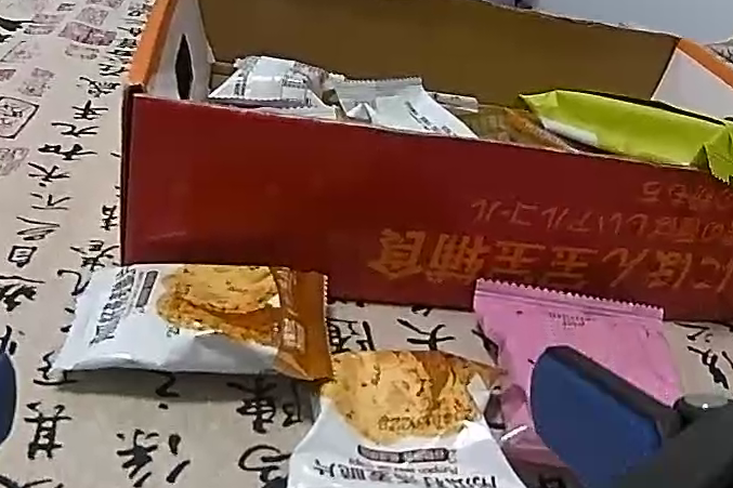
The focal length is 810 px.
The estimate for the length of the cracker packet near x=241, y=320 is 0.081 m.
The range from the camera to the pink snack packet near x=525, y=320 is 0.260 m.
